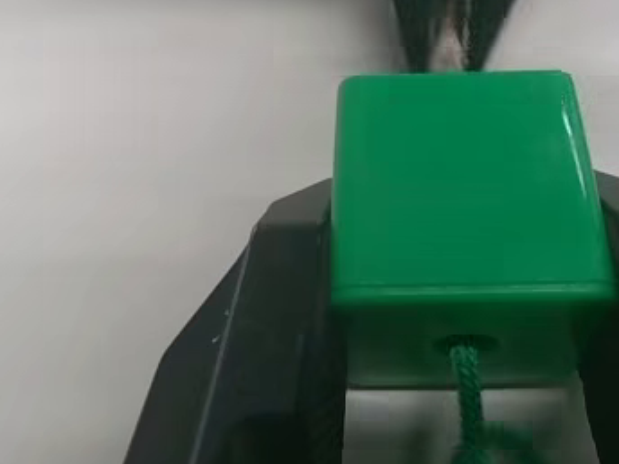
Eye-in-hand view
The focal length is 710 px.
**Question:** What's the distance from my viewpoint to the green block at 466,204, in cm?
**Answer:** Around 7.4 cm.

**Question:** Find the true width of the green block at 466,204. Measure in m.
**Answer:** Around 0.028 m.

